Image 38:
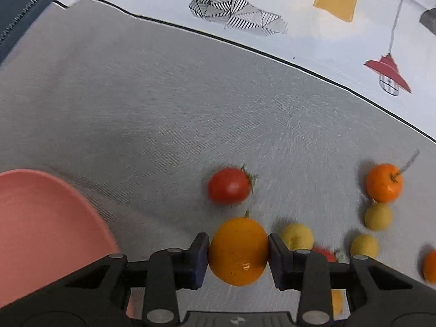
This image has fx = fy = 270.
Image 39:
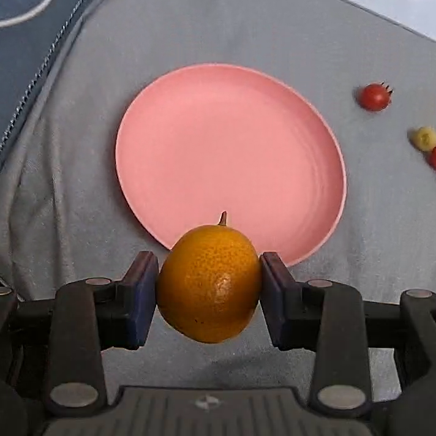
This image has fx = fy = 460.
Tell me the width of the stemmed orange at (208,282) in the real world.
About 1.5 inches
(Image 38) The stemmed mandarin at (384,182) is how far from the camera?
About 8.6 inches
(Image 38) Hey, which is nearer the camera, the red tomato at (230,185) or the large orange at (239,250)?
The large orange
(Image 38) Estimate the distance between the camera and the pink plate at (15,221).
About 6.3 inches
